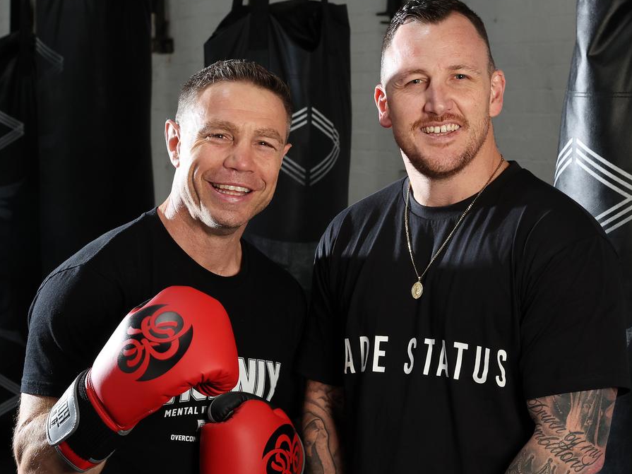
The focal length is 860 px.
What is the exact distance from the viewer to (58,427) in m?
1.43

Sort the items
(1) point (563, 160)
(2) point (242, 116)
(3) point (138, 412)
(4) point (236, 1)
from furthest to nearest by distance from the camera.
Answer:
(4) point (236, 1) > (1) point (563, 160) > (2) point (242, 116) > (3) point (138, 412)

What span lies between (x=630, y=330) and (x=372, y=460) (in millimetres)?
695

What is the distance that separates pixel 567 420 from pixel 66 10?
91.8 inches

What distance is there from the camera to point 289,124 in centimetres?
178

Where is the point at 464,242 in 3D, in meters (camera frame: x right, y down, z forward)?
(0.27, 0.01, 1.57)

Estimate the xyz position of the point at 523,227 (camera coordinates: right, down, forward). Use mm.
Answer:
(363, -16, 1507)

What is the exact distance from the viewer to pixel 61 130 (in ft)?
9.92

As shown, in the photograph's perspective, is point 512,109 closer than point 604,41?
No

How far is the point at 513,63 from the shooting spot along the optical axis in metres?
3.22

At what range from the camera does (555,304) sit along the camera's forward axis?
4.70ft

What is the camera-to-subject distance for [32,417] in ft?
5.11

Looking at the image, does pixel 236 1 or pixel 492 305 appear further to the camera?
pixel 236 1

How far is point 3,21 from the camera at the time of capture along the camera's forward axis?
604 centimetres

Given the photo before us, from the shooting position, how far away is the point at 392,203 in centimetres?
175

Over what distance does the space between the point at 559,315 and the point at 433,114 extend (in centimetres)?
42

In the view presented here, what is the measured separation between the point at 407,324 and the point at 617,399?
635 millimetres

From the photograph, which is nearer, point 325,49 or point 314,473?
point 314,473

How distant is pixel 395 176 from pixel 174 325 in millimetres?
2457

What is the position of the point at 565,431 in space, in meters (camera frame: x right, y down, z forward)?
(0.41, 0.32, 1.41)

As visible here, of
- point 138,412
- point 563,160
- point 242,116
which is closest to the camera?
point 138,412

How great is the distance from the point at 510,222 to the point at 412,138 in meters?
0.24

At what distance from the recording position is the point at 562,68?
3.09 m
